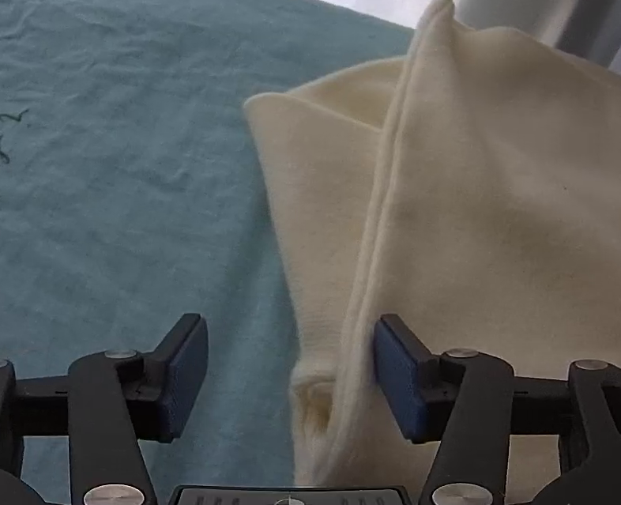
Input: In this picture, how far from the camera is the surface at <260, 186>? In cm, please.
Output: 24 cm
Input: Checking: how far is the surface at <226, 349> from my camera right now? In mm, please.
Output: 198 mm
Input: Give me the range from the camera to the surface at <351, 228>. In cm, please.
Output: 21 cm
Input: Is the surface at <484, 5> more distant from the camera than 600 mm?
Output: No
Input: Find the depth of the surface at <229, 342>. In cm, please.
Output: 20 cm
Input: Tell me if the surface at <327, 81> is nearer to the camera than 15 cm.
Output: No
